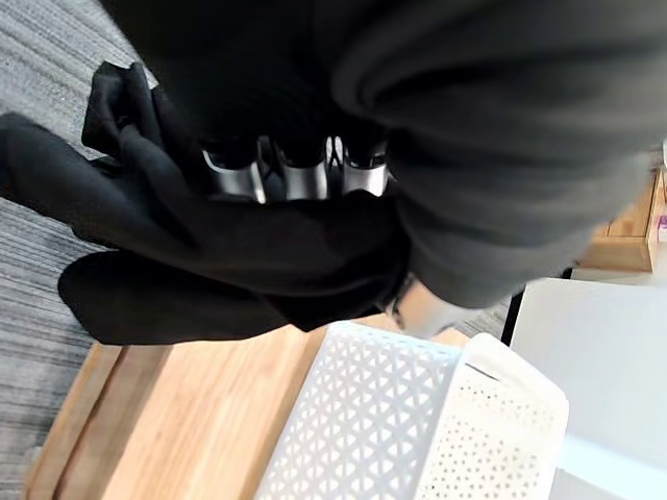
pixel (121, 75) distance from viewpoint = 12.9 cm
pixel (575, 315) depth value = 150.0 cm
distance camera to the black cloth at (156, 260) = 10.4 cm
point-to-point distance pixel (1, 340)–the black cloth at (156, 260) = 61.9 cm
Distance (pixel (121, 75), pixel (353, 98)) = 12.2 cm
